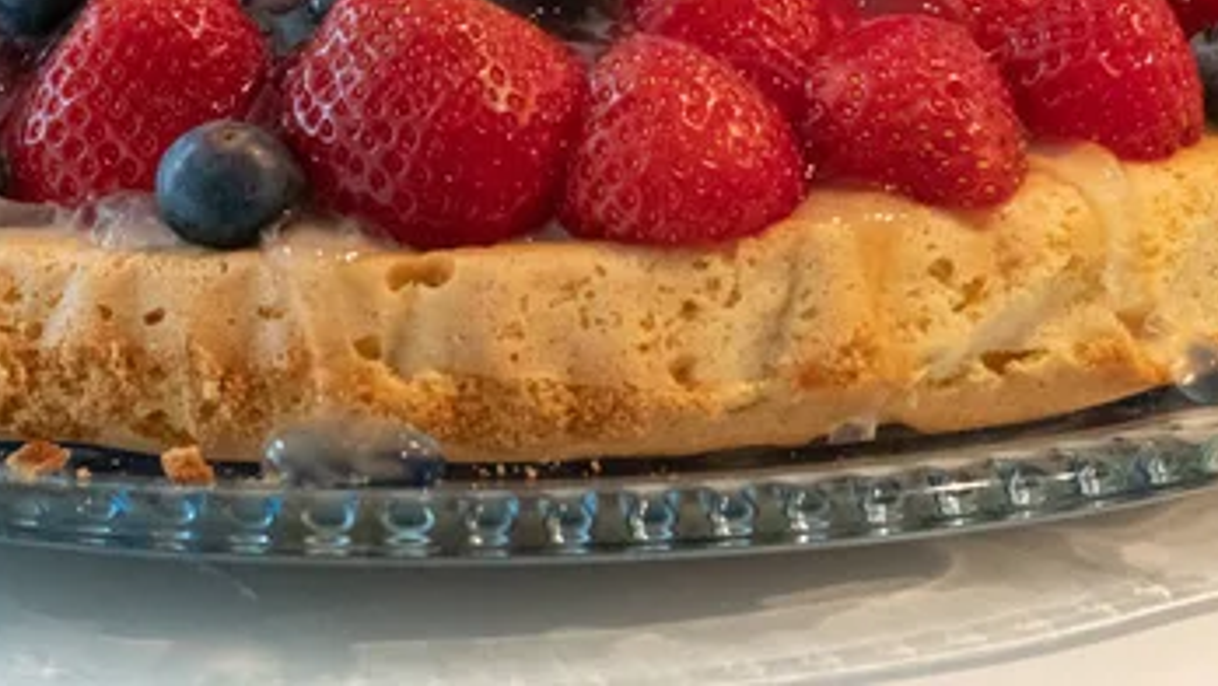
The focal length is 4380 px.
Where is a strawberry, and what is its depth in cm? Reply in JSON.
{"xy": [432, 113], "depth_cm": 51.7}
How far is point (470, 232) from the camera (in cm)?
52.1
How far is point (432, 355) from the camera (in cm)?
51.9
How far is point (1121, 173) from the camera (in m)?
0.54
